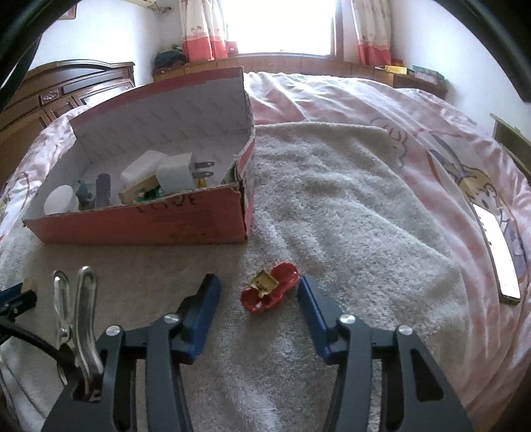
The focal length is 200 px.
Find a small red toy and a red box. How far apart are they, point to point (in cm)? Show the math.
Small red toy: pixel (268, 288), depth ≈ 10.9 cm
Red box: pixel (199, 113), depth ≈ 21.0 cm
Offset across the image ≈ 18.6 cm
Depth offset = 21.0 − 10.9 = 10.1 cm
Distance = √(offset across the image² + depth offset²) = √(18.6² + 10.1²) = 21.2 cm
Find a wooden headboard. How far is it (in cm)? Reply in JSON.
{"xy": [273, 63], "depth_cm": 166.7}
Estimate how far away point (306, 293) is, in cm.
9.6
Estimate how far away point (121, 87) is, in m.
1.12
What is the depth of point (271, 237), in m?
0.14
